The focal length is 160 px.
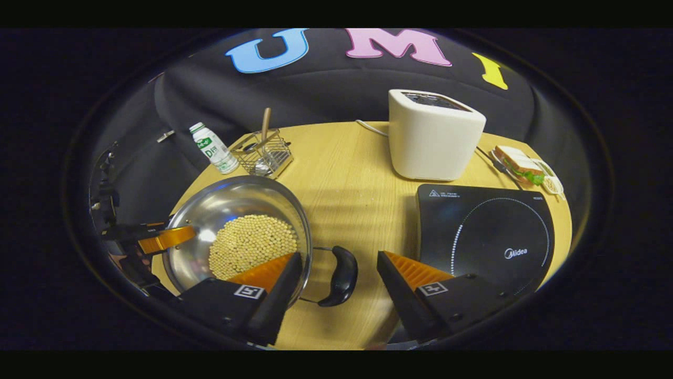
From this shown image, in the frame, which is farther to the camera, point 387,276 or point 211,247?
point 211,247

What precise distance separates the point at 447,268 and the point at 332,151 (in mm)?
340

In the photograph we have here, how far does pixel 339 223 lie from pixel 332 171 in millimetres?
130

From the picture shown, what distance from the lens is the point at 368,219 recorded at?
22.4 cm

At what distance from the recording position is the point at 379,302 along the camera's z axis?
0.134 meters

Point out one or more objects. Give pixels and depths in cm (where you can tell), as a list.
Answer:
- sandwich (523, 166)
- white toaster (434, 134): 17.0 cm
- pot (225, 202)
- black induction cooktop (483, 232)

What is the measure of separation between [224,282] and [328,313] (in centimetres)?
14.4

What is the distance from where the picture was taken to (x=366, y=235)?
0.207 m

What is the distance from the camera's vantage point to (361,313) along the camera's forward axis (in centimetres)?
12.8

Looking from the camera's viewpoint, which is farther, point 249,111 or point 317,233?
point 249,111

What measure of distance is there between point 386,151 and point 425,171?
0.124 m

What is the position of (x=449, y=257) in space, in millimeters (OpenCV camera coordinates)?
(123, 79, 121)

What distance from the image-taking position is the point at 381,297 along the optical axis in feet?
0.456

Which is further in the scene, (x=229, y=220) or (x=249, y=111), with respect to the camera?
(x=249, y=111)

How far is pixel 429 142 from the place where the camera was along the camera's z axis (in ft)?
0.607

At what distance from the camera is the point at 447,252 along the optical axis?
0.125m

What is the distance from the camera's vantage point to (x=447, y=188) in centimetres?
18.1

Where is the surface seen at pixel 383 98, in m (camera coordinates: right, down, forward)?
(0.178, -0.399, 0.484)
